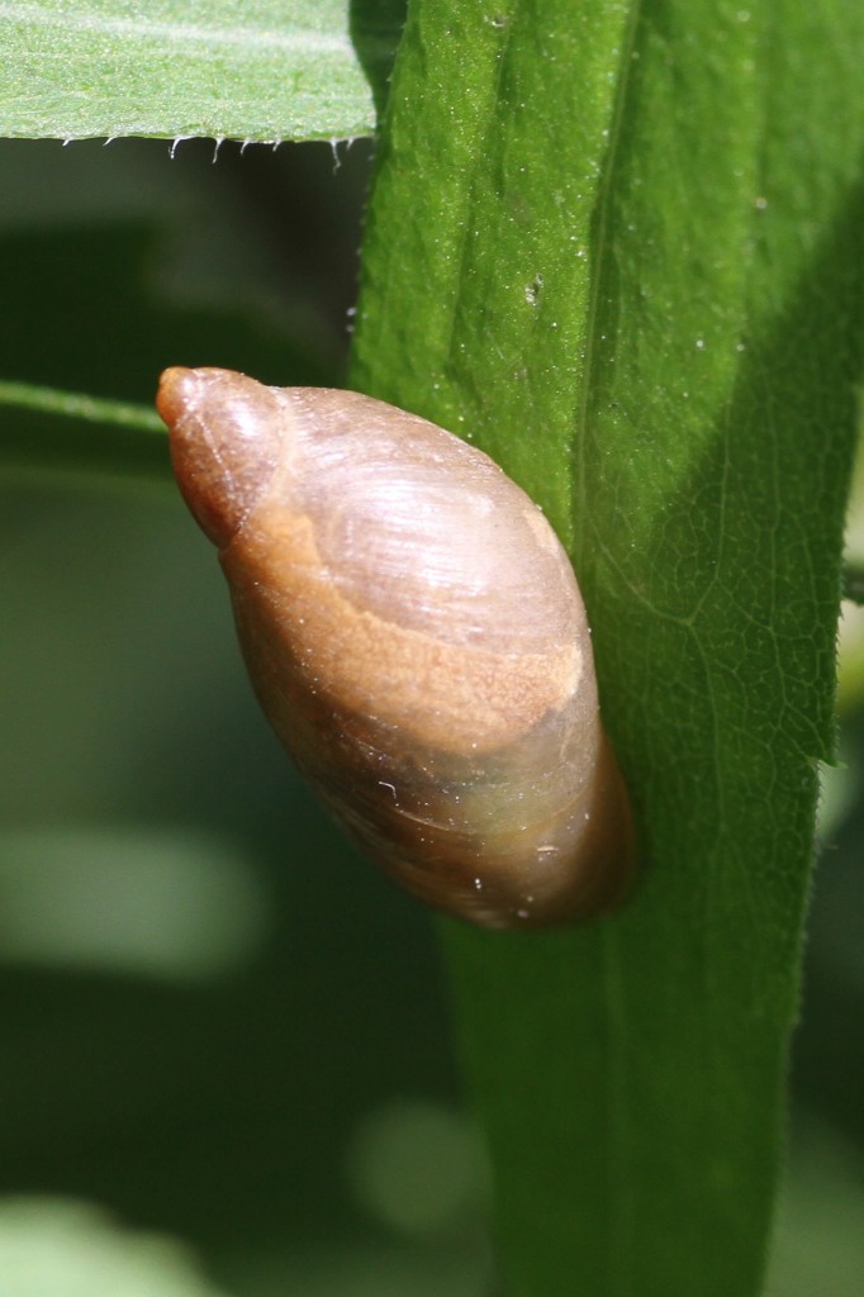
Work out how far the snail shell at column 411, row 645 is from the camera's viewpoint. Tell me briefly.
I'd estimate 43 millimeters.
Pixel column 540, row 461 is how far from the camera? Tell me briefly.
44 millimeters from the camera.
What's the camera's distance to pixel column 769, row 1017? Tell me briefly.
It's about 46 millimeters away.
